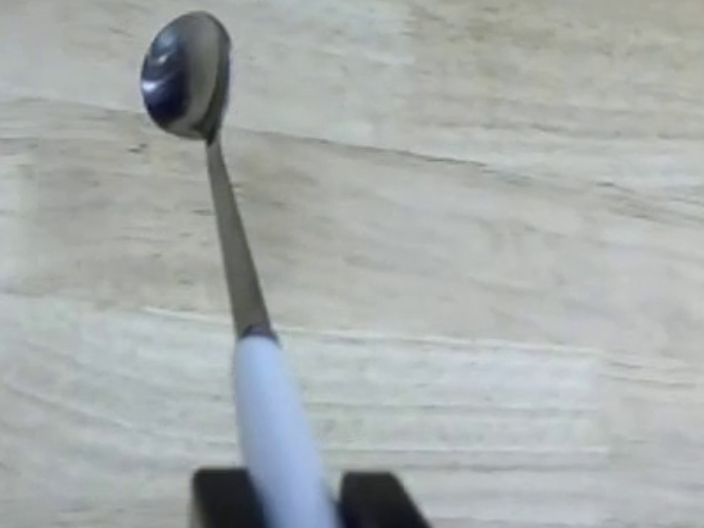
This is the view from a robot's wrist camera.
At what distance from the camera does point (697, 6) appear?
449 mm
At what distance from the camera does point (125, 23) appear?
342 mm
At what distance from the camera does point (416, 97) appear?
385 mm
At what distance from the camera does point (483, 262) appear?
383 mm
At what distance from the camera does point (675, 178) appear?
427 mm
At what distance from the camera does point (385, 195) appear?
371 mm
